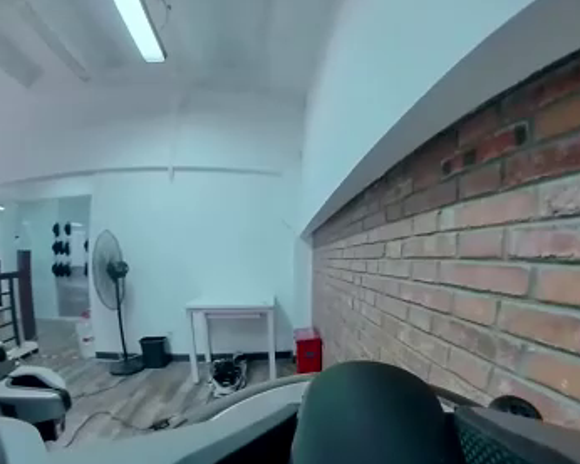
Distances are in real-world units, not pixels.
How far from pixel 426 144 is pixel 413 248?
0.269 meters

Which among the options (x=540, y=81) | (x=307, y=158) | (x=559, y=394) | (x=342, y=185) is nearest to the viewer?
(x=559, y=394)

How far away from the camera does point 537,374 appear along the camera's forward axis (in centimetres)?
18.7

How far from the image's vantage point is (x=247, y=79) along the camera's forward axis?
114.08 inches

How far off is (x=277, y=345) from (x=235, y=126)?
2531mm

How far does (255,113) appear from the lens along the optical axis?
10.015ft

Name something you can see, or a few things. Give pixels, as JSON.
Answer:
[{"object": "standing fan", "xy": [108, 265]}]

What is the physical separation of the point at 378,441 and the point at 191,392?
2.536 metres

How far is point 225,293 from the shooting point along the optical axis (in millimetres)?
2794

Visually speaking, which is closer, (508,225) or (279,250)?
(508,225)

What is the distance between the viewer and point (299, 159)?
118.09 inches

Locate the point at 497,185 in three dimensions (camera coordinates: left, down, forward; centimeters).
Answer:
(-32.3, -9.5, 32.3)

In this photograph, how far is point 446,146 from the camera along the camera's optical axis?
1.567ft

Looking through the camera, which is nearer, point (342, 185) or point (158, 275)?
point (342, 185)

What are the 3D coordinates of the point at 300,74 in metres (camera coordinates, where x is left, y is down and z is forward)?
(-0.029, -1.707, 2.685)

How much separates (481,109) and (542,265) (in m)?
0.315

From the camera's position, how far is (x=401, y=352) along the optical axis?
0.589m

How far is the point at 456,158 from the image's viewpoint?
1.446 ft
